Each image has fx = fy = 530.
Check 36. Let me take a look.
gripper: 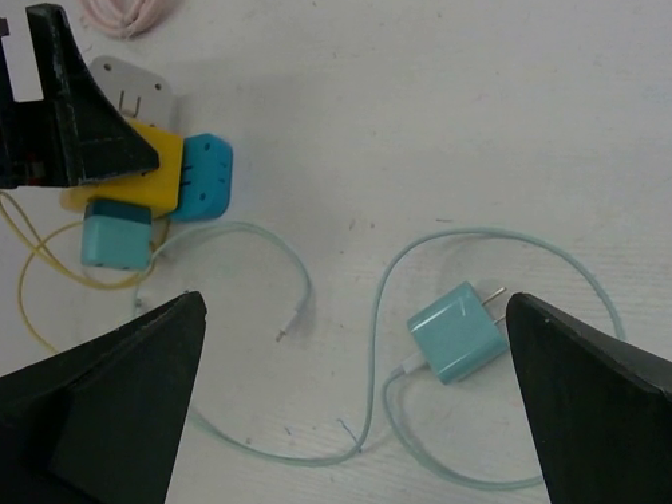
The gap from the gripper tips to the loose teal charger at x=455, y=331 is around 149 mm.
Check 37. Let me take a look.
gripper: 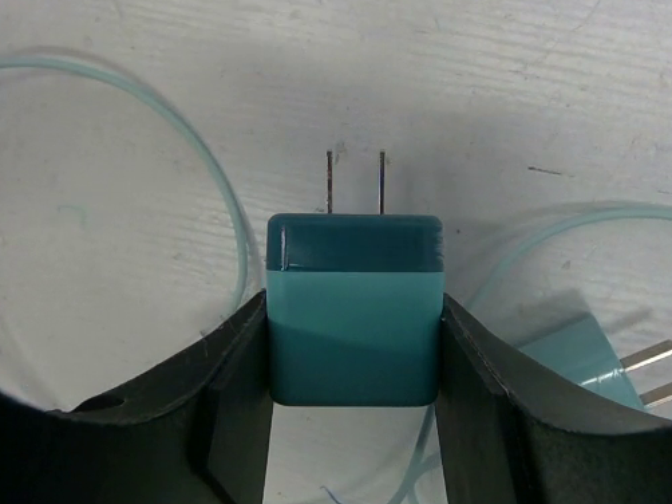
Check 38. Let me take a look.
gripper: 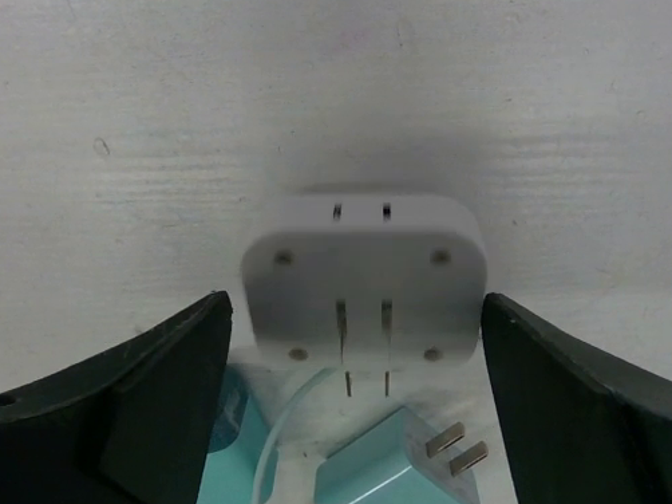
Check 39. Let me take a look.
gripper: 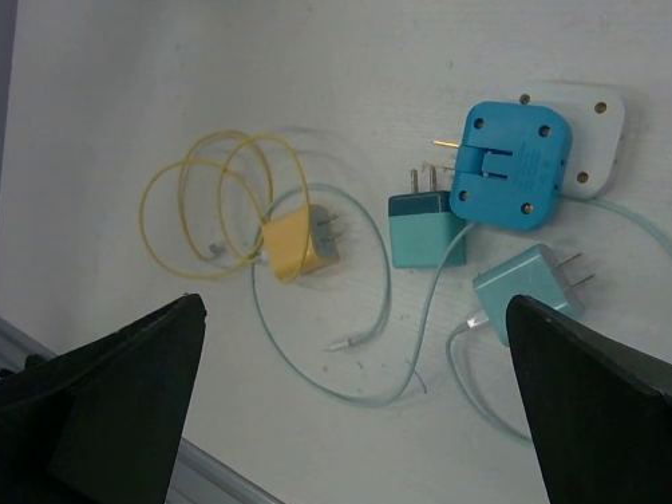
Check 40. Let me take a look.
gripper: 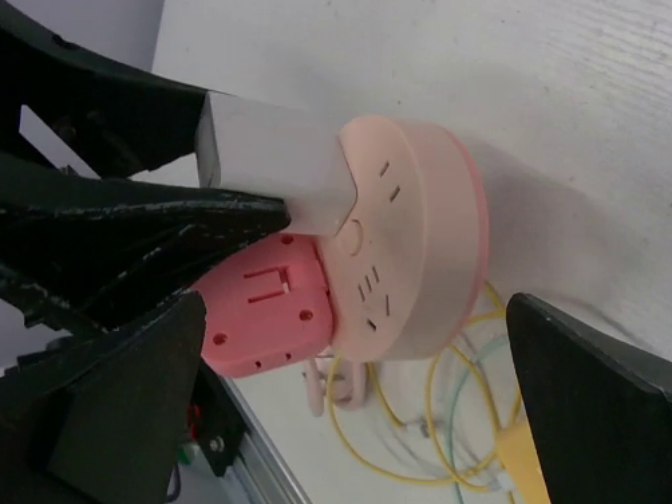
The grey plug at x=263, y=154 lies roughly 81 mm from the fingertips.
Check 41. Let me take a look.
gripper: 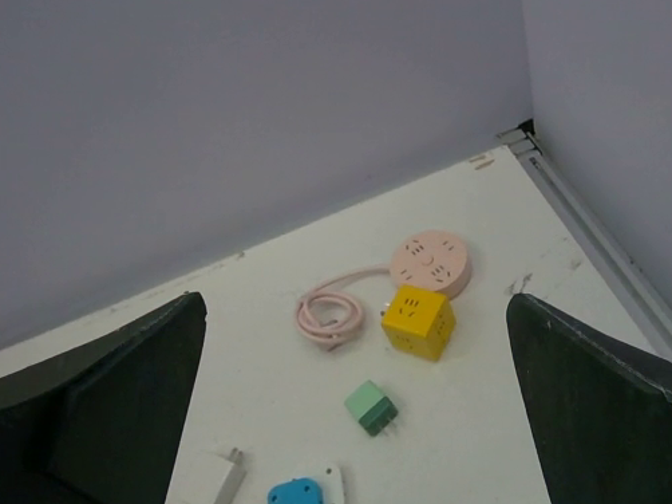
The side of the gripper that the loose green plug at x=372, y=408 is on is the right.
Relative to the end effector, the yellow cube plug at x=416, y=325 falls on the right.
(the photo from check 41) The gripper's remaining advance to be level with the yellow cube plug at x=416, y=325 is 219 mm.
